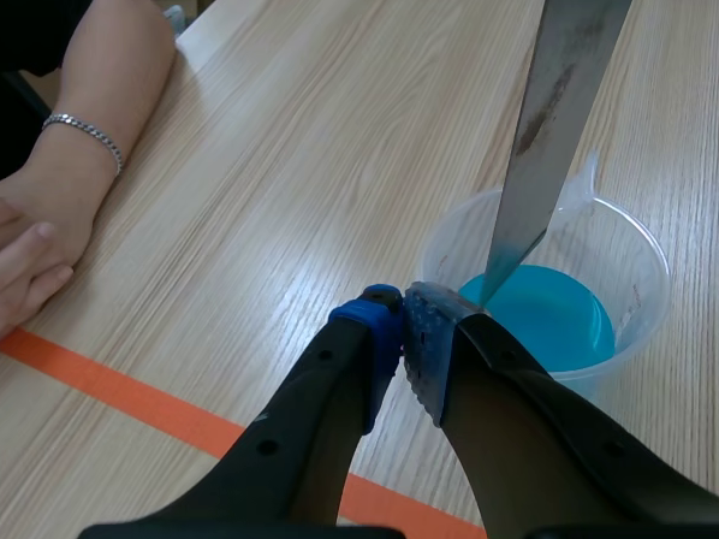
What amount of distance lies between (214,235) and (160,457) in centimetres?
16.0

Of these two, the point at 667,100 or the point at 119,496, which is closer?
the point at 119,496

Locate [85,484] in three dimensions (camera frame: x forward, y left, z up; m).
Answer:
(0.261, 0.153, -0.120)

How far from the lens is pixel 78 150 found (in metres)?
0.382

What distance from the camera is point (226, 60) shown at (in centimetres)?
50.0

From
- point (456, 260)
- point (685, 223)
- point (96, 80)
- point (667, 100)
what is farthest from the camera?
point (96, 80)

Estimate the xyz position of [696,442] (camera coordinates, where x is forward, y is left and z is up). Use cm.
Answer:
(21.2, -15.6, -8.0)

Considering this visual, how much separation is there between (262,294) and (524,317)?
0.538 ft

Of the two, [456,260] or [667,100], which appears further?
[667,100]

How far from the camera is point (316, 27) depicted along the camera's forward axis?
0.501 metres

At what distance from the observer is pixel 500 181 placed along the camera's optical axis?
12.93 inches

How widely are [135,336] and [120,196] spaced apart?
149 millimetres

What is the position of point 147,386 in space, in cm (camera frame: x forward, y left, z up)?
(29.0, 13.1, -7.2)

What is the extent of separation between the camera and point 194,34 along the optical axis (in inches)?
21.58

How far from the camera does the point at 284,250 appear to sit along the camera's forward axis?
33.1cm

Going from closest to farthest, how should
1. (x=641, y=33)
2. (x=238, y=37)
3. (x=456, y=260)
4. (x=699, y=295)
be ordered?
(x=456, y=260), (x=699, y=295), (x=641, y=33), (x=238, y=37)

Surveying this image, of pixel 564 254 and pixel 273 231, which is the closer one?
pixel 564 254

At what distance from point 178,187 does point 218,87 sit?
0.136m

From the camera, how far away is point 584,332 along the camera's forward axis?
229 mm

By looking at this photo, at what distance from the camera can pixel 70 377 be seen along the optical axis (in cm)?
30.6

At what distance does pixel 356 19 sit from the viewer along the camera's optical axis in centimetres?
49.3

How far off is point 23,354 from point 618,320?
0.370m

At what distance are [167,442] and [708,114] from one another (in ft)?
1.346
